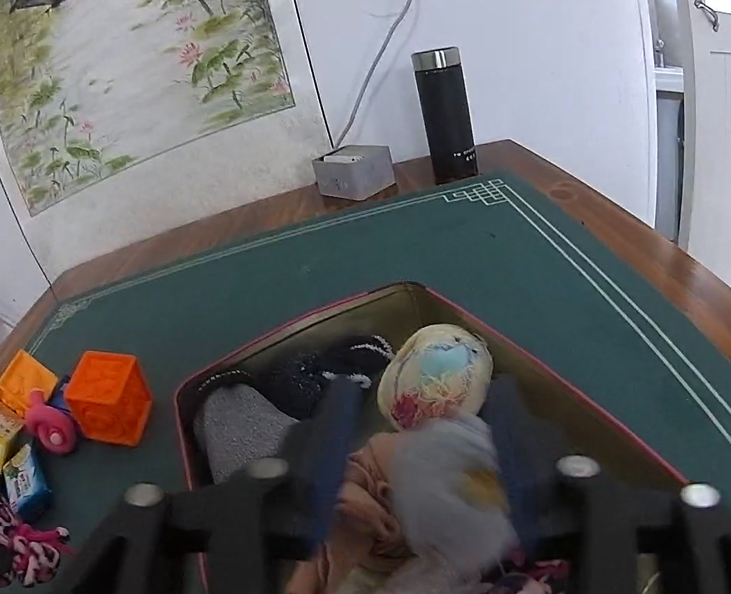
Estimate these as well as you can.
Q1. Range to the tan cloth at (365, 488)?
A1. 15.7 centimeters

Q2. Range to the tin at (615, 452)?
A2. 15.0 centimeters

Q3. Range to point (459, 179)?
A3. 60.0 centimeters

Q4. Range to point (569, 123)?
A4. 70.0 centimeters

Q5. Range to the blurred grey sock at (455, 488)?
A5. 13.4 centimeters

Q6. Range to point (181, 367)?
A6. 36.9 centimeters

